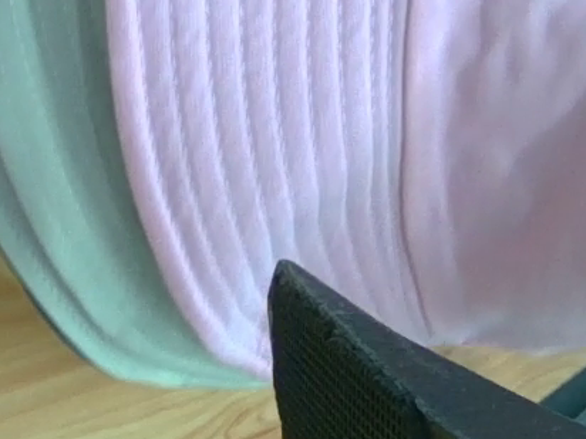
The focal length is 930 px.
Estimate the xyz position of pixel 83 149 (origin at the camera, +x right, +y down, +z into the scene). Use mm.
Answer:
(-42, -14, 184)

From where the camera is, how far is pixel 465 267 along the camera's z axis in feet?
0.683

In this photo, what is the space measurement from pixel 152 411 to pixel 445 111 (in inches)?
8.73

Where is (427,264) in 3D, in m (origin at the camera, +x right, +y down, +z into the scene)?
(0.027, 0.009, 0.209)

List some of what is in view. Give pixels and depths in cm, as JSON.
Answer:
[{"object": "pink hat", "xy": [471, 4], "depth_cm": 19.5}, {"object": "pale beige brim", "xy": [22, 4], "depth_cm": 17.3}]

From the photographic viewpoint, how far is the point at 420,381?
0.101 m

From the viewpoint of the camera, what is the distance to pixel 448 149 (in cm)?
20.1

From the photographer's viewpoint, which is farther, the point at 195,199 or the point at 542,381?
the point at 542,381

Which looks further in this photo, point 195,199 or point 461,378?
point 195,199

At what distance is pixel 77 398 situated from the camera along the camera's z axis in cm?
34.6

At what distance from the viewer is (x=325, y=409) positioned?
121mm

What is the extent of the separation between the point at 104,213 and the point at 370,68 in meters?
0.061

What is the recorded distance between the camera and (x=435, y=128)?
0.655 feet

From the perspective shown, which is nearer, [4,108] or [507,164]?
[4,108]

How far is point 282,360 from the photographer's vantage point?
14.3 centimetres

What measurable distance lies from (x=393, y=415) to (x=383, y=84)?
0.110 meters

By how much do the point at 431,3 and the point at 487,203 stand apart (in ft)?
0.139

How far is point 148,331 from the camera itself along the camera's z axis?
0.685 feet
